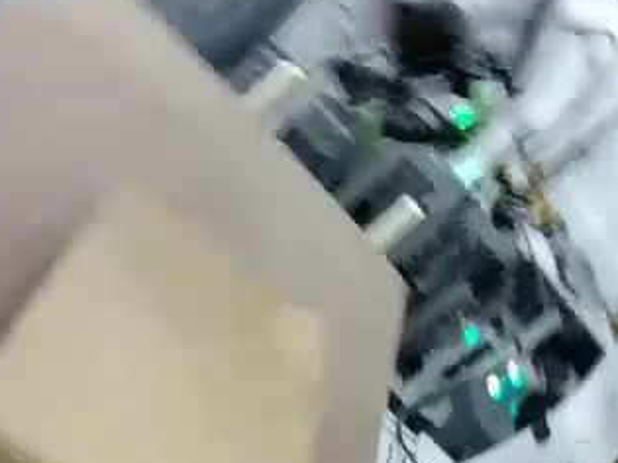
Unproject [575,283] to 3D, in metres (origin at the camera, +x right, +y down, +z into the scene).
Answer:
(0.977, 0.176, 2.479)

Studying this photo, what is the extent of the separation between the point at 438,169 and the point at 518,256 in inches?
17.45

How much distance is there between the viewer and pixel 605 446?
0.79 metres

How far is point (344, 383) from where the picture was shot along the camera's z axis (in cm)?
69.9

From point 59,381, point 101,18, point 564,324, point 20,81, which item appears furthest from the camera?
point 564,324

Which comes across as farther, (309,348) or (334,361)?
(334,361)

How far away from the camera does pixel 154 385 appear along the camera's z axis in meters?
0.37

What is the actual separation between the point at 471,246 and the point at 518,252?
6.99 inches

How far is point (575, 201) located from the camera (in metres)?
2.61

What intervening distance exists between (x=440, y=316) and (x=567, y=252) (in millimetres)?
540

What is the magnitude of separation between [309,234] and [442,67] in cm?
30.8

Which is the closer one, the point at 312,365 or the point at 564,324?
the point at 312,365

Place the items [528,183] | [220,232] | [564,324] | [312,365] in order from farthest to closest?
[528,183] → [564,324] → [220,232] → [312,365]

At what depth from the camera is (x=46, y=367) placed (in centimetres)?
31.7

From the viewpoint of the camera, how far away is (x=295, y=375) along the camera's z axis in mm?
476

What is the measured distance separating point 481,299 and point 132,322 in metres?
2.28

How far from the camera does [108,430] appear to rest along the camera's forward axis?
0.32 m

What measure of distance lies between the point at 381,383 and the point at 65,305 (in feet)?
1.54

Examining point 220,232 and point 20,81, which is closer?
point 20,81

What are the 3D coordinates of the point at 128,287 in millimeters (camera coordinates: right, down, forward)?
(-105, 31, 402)

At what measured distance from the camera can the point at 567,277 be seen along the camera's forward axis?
2484mm

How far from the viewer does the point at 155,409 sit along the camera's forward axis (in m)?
0.36

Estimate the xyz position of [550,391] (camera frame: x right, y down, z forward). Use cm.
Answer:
(95.7, 62.2, 265.4)
